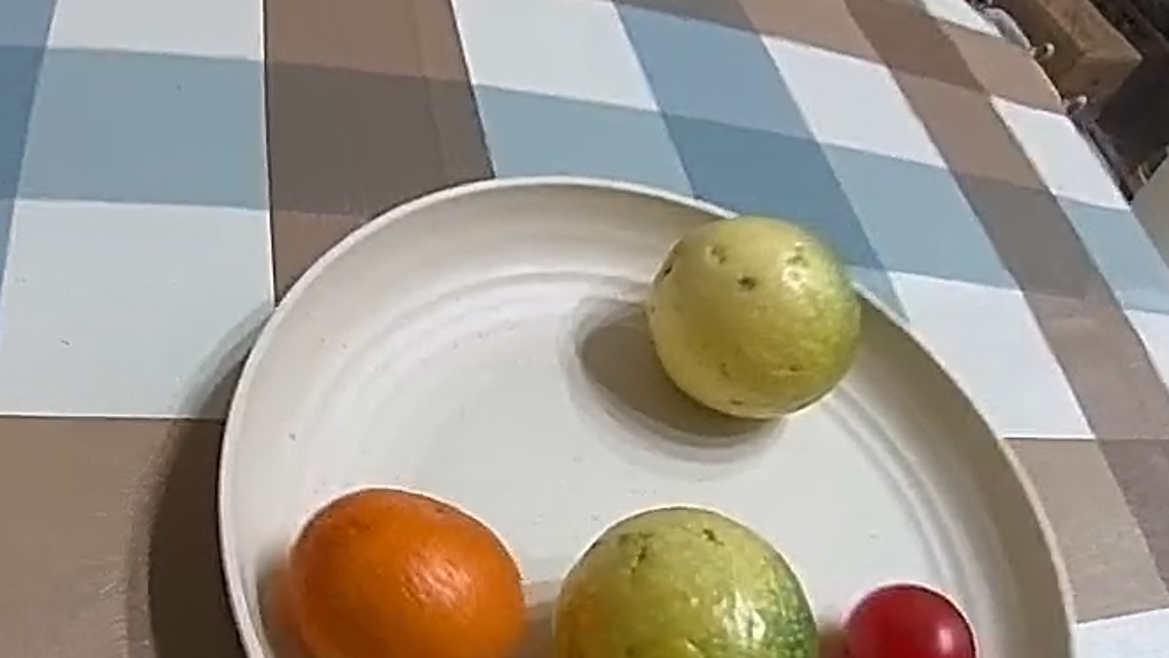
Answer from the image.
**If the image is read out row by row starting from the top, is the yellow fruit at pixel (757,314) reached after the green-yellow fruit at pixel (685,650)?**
no

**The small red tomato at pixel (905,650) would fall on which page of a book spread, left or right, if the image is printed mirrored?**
left

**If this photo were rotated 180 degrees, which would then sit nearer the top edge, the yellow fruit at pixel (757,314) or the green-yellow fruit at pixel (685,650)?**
the green-yellow fruit

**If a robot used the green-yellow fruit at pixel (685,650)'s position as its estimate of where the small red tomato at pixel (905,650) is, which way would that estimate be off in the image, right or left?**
left

